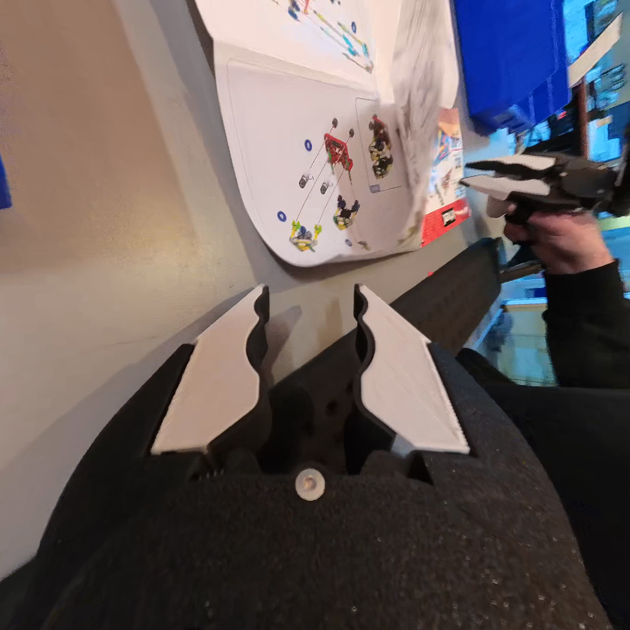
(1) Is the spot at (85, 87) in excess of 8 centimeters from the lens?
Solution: Yes
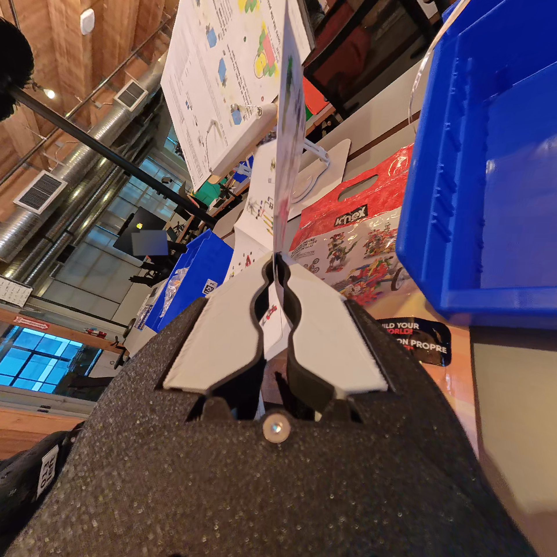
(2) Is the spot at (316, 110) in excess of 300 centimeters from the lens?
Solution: No
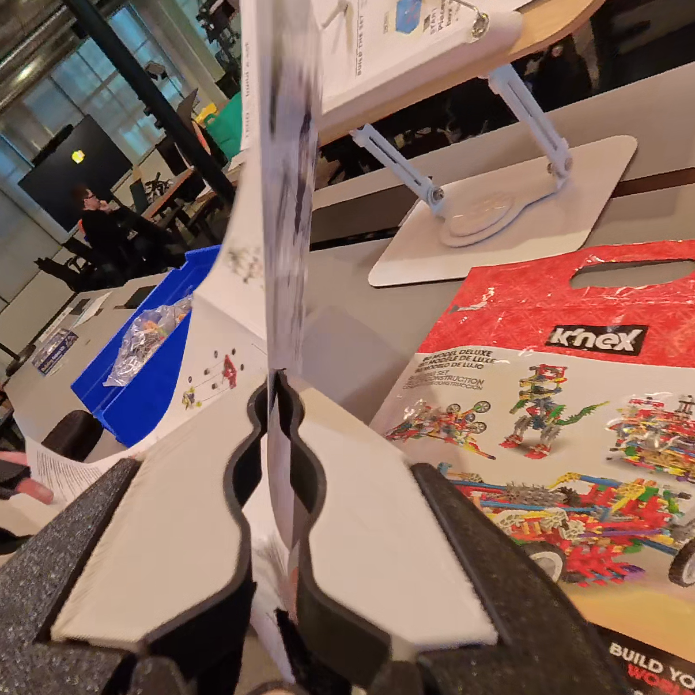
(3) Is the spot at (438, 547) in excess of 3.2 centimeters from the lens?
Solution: Yes
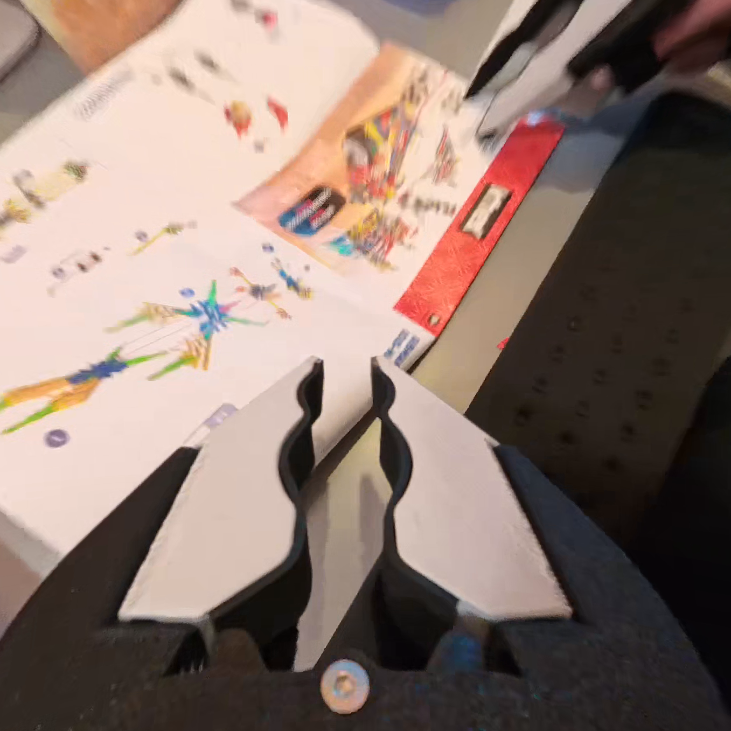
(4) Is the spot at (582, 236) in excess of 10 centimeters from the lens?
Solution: Yes
